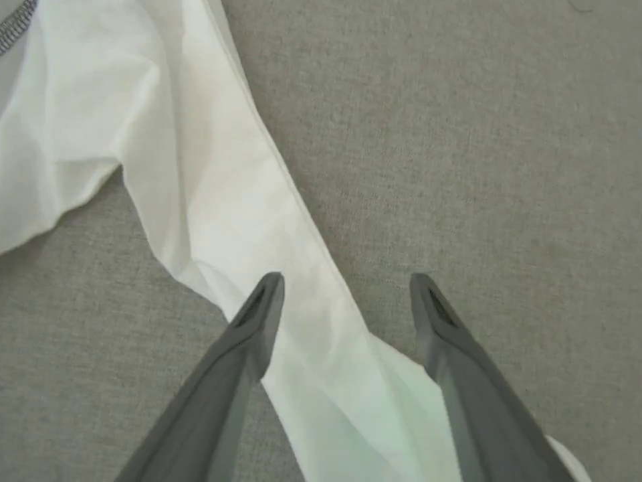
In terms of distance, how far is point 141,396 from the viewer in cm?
12.5

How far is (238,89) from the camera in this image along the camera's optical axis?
138 mm

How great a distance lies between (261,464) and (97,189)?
126 mm

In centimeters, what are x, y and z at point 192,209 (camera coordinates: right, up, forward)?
(-5.0, 1.2, 13.3)

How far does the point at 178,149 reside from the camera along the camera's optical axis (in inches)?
5.31

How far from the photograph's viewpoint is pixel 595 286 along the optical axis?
154mm

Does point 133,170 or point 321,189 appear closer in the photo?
point 133,170

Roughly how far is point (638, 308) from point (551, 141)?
10.0 centimetres

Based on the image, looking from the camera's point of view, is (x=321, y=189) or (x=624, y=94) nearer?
(x=321, y=189)

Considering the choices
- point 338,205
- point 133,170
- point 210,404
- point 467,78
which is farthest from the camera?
point 467,78

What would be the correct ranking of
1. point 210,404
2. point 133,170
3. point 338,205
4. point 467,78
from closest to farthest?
point 210,404
point 133,170
point 338,205
point 467,78

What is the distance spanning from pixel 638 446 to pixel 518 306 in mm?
95

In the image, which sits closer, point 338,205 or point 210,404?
point 210,404

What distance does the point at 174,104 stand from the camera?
0.14 meters

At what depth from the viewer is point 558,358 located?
144mm

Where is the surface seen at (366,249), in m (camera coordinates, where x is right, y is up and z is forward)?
(0.020, -0.004, 0.144)

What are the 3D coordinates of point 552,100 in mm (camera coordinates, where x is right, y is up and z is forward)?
(131, 80, 175)

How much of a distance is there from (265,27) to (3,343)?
174mm

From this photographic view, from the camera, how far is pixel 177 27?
142 mm

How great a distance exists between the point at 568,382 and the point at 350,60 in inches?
7.39

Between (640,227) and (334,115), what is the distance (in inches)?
7.06

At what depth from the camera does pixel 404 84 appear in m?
0.17

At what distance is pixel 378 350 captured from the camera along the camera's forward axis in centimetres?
12.9
